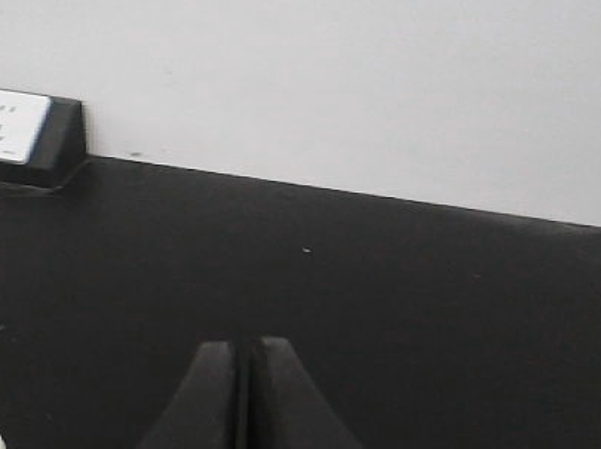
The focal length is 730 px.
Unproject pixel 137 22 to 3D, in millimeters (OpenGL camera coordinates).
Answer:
(-169, 211, -745)

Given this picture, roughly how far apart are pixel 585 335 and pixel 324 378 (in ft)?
0.765

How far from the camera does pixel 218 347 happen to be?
117mm

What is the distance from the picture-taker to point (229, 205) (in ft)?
2.506

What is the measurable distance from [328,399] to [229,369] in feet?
1.468

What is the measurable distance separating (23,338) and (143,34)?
1.141 ft

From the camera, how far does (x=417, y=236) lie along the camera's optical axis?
29.19 inches

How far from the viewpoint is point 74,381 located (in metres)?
0.533

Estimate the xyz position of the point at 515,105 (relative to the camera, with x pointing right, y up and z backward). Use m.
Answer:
(0.210, 0.117, -0.732)

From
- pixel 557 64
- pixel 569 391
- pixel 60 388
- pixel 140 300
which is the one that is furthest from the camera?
pixel 557 64

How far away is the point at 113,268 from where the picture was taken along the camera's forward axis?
652 millimetres

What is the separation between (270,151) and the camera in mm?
801

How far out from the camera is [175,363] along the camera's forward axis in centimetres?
55.7

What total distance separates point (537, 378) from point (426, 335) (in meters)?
0.089

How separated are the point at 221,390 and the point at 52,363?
488mm

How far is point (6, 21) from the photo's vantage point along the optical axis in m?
0.768

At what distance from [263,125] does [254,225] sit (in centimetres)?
12.2

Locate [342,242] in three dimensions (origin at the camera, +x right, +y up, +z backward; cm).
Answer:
(4.1, -1.7, -72.2)

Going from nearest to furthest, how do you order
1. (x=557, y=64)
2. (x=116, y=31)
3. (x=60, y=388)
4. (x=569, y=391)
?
(x=60, y=388), (x=569, y=391), (x=557, y=64), (x=116, y=31)

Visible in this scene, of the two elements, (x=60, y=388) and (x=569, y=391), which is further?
(x=569, y=391)

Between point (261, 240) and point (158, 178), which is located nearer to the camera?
point (261, 240)

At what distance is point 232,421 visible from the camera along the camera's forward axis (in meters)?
0.095

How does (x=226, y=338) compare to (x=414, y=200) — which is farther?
(x=414, y=200)
